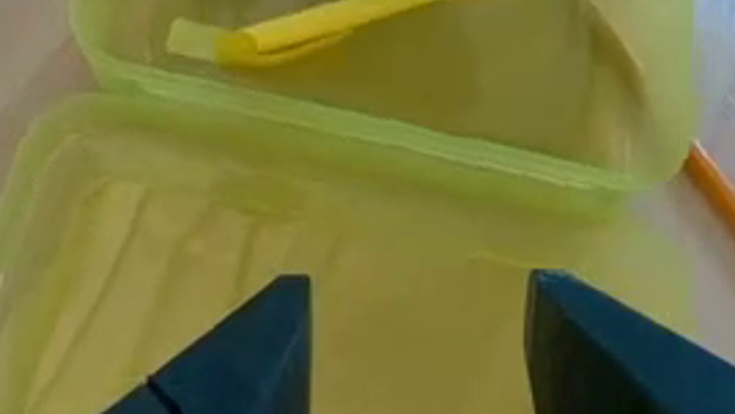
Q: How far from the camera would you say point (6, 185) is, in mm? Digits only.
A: 296
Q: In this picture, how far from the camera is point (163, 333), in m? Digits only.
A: 0.286
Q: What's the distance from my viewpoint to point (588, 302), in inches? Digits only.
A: 3.8
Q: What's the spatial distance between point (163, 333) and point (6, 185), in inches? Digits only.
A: 3.0
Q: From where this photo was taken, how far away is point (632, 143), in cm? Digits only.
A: 35.8
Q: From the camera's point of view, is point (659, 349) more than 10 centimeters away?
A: Nope.
